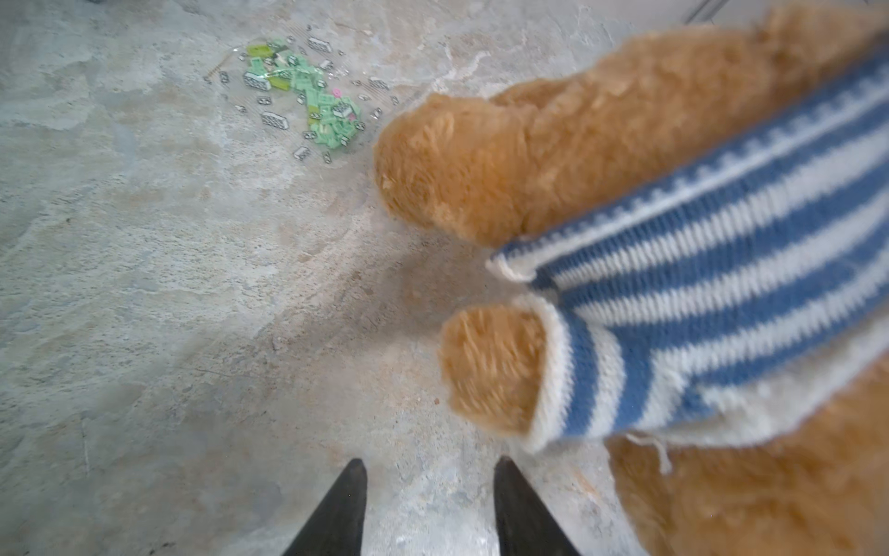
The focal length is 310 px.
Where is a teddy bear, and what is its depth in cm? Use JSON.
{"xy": [671, 186], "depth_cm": 7.3}
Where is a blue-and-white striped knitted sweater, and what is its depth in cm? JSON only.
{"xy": [727, 273], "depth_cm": 6.9}
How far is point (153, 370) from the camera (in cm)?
15.6
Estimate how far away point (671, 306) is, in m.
0.076
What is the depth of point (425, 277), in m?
0.229
